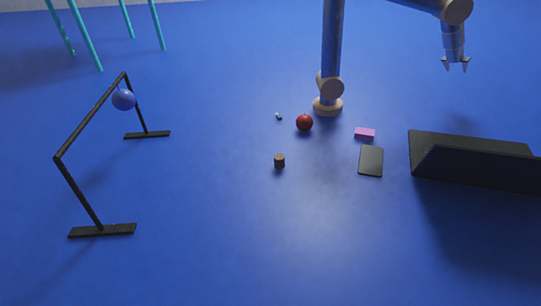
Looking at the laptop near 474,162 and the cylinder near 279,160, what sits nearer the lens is the laptop.
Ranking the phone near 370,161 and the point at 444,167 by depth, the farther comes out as the phone near 370,161.
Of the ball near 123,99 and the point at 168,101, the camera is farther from the point at 168,101.
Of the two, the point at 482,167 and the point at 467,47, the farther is the point at 467,47.
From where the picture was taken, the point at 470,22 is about 190.6 centimeters away.
